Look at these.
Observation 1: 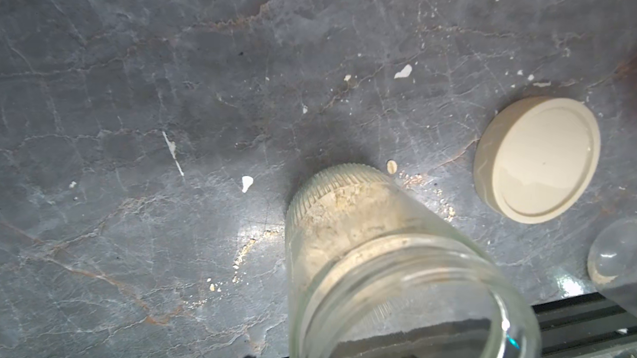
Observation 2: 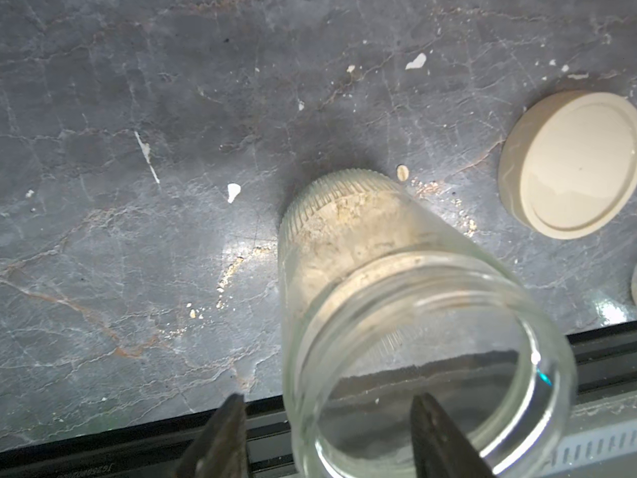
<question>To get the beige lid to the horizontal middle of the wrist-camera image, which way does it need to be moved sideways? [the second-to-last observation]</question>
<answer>left</answer>
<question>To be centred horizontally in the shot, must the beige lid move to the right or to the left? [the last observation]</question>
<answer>left</answer>
